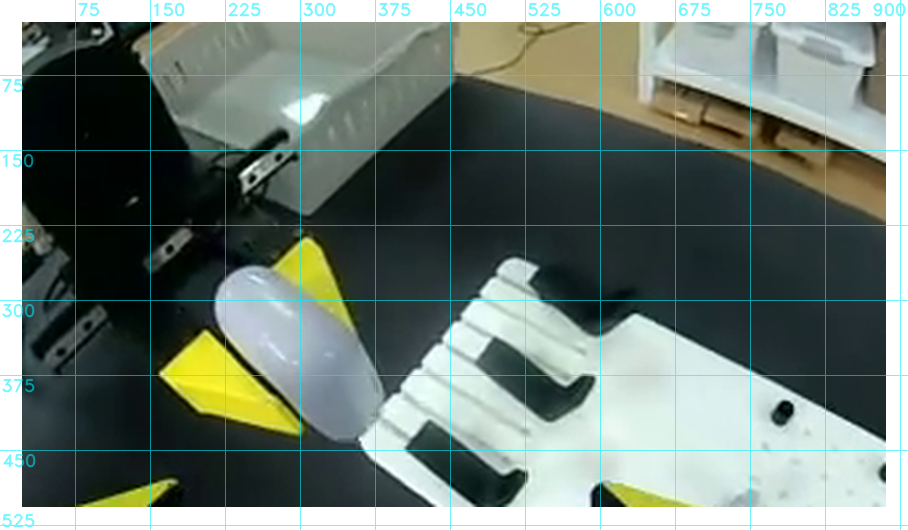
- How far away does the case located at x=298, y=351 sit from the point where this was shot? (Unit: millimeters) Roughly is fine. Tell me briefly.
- Estimated at 134 mm.
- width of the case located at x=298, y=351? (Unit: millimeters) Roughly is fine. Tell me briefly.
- Maybe 23 mm.
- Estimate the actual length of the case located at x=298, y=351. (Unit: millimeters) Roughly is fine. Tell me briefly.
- Somewhere around 55 mm.
